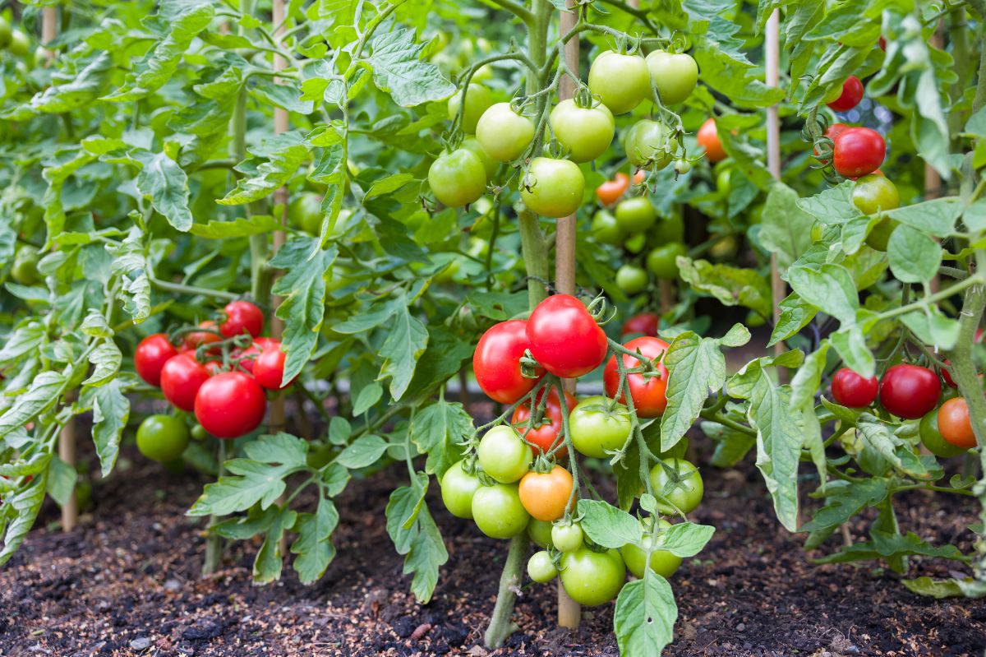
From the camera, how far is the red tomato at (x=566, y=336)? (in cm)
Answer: 77.8
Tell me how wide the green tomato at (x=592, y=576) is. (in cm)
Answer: 5.0
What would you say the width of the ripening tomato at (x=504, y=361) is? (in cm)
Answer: 6.5
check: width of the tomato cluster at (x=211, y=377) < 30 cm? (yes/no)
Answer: yes
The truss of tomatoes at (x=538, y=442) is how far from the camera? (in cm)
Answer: 82.6
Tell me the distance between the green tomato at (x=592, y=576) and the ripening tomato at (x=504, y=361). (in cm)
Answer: 17.9
